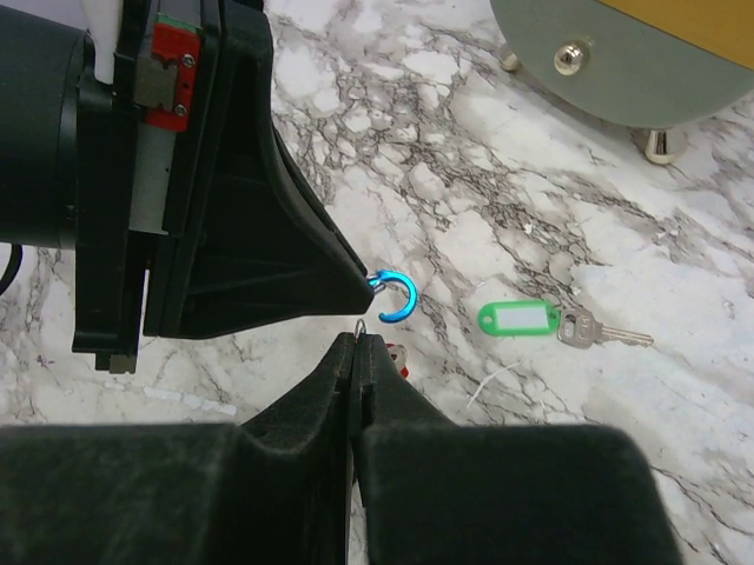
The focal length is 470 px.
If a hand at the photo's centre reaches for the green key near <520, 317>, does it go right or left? Right
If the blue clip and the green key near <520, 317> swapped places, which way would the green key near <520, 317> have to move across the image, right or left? Left
